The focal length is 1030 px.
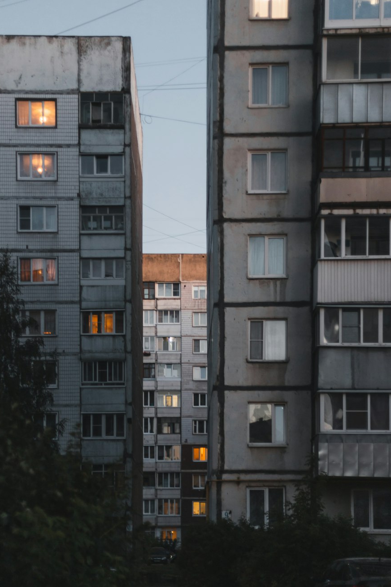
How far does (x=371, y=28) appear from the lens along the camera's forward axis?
1398 inches

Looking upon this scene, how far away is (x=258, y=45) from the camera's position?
39.0 metres

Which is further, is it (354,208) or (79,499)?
(354,208)

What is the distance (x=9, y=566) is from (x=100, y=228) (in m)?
44.4

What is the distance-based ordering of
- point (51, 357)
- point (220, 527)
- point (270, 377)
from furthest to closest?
point (51, 357) → point (270, 377) → point (220, 527)

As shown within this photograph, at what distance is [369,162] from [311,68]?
517 centimetres

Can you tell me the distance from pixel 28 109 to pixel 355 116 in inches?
890

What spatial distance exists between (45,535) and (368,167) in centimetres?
2875

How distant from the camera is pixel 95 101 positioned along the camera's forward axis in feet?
174

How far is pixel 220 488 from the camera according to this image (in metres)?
36.8

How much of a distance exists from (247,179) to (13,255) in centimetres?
1749

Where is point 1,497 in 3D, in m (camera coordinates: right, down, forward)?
(-1.79, 1.88, 9.45)

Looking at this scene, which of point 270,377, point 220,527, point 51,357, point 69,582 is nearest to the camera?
point 69,582

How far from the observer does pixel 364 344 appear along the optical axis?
114ft

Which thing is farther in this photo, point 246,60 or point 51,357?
point 51,357

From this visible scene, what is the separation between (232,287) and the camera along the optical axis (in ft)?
125

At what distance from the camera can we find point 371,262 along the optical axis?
3495 cm

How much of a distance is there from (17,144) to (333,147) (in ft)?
70.7

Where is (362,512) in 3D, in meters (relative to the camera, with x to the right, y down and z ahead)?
(5.69, 7.47, 35.15)

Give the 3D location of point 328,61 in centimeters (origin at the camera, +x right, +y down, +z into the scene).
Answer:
(472, -824, 3646)

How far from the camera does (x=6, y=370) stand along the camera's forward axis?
4262 centimetres

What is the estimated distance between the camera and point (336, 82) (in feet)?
116

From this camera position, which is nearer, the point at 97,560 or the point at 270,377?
the point at 97,560
